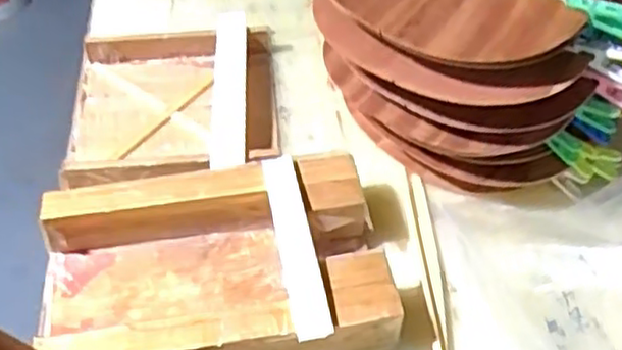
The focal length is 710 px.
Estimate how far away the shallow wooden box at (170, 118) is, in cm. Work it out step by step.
Opposite edges: (73, 115), (276, 97)
Actual size ≈ 21.2 cm
Size in pixels = sqrt((276 - 73)^2 + (115 - 97)^2) = 204 px
Distance = focal length * actual size / size in pixels = 710 * 21.2 / 204 = 73.8 cm
